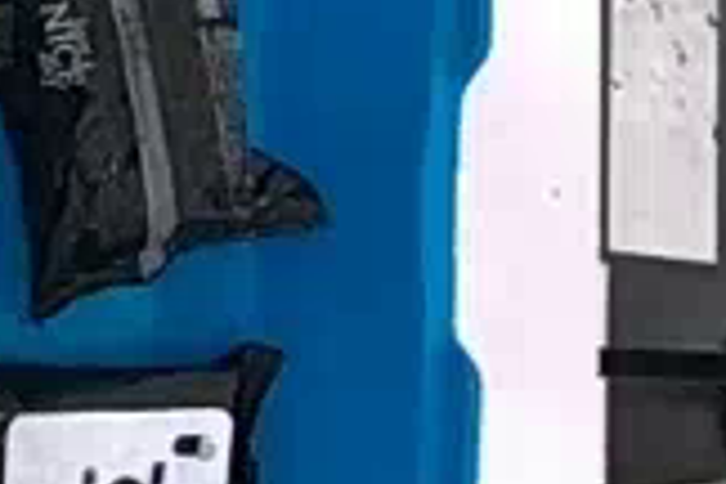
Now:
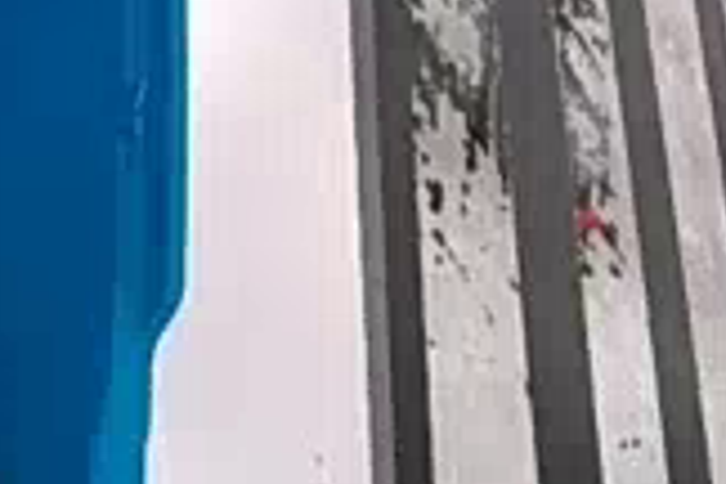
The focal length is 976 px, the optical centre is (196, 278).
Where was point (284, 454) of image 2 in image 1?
[526, 187]
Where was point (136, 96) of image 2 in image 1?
out of view
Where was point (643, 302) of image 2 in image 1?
out of view
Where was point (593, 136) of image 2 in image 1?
out of view
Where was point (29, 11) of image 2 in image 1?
out of view
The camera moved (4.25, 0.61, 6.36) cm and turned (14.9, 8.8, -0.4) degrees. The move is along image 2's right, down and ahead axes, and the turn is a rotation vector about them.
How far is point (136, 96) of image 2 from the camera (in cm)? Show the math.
In image 1: out of view, so can't triangulate
Depth by eye ≈ 24.2 cm
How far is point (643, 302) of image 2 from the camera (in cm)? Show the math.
In image 1: out of view, so can't triangulate
Depth by eye ≈ 271.6 cm
